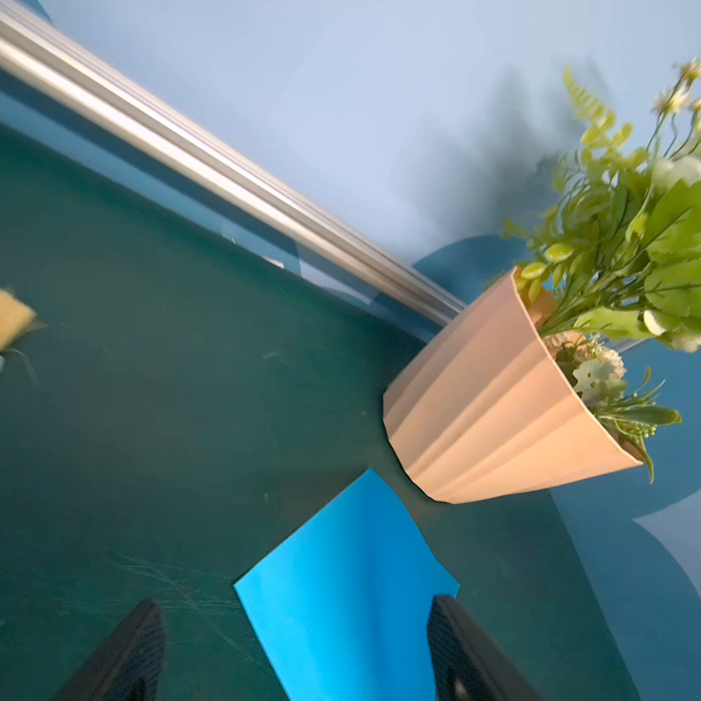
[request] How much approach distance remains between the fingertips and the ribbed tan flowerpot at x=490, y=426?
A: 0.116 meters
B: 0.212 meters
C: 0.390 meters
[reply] B
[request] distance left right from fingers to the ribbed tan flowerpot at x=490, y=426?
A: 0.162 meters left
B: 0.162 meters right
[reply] B
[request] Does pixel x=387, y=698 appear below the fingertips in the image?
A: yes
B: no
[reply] A
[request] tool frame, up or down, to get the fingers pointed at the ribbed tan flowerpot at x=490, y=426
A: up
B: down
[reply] B
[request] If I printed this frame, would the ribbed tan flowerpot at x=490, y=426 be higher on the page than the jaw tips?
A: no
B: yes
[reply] B
